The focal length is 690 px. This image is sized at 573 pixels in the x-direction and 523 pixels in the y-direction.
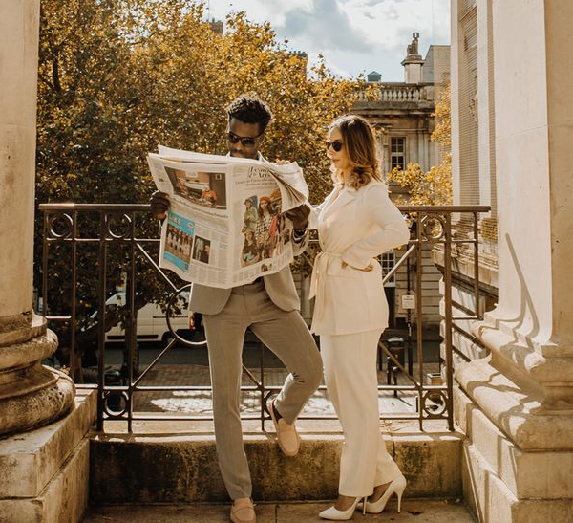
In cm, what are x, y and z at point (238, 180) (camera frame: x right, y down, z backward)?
(-25, -42, -356)

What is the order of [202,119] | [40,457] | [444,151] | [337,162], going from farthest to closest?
[444,151], [202,119], [337,162], [40,457]

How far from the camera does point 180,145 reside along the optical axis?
1511cm

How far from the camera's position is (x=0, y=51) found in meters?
3.53

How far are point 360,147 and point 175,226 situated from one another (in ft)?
3.70

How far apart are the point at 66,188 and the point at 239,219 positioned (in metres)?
11.0

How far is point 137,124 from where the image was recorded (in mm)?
14878

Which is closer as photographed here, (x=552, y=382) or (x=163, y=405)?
(x=552, y=382)

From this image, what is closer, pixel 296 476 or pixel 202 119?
pixel 296 476

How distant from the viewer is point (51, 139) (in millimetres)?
13894

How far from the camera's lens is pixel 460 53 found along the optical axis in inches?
384

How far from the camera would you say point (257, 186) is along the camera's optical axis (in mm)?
3649

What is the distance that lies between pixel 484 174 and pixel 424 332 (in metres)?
24.4

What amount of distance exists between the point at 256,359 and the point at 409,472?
23.1 metres

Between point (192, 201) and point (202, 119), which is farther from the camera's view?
point (202, 119)

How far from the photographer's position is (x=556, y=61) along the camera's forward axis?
3604mm

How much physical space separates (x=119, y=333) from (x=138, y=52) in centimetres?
1030

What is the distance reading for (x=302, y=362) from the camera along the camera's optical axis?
4.03 metres

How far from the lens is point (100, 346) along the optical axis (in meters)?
4.50

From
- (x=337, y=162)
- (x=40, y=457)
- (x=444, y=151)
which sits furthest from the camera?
(x=444, y=151)

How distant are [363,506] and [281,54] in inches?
714

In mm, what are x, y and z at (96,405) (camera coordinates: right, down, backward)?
(-1260, 958, -4625)

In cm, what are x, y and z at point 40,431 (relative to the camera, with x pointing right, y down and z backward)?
(-126, 87, -357)
